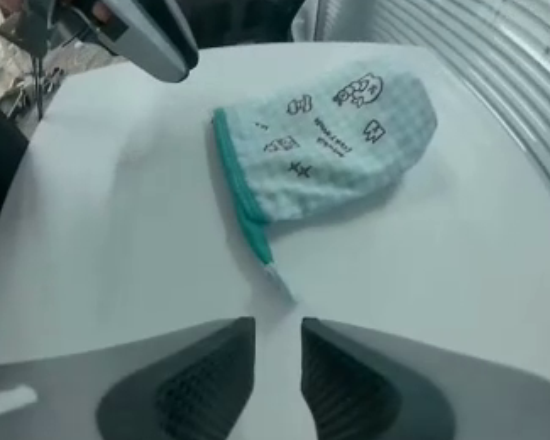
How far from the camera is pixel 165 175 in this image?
0.22 m

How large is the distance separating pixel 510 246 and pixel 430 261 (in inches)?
3.62

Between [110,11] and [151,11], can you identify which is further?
[151,11]

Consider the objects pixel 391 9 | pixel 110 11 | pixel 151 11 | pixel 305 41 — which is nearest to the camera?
pixel 110 11

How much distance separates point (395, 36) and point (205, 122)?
0.53 metres

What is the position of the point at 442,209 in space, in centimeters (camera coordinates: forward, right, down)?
(20.5, 14.9, -0.7)

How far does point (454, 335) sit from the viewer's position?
15.5cm

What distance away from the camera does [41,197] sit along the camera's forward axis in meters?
0.20

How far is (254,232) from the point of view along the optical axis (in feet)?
0.60

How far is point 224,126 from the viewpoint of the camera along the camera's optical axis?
226 millimetres

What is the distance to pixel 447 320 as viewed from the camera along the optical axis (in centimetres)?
16.0

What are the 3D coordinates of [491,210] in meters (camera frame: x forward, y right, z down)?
(0.204, 0.208, -0.004)

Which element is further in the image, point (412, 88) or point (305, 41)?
point (305, 41)

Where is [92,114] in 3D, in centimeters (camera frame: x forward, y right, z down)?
(26.1, -22.6, -12.5)

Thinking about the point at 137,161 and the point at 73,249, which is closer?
the point at 73,249

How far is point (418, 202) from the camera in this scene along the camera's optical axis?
8.20 inches

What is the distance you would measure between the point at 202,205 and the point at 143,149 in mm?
96

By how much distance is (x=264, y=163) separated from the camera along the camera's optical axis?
207 millimetres

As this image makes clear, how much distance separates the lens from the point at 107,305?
0.530ft

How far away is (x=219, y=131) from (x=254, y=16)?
725 mm

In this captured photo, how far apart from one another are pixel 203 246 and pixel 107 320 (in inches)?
3.41

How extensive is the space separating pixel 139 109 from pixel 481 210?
0.38 metres

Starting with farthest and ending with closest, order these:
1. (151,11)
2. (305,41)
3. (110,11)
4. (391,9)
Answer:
1. (305,41)
2. (391,9)
3. (151,11)
4. (110,11)
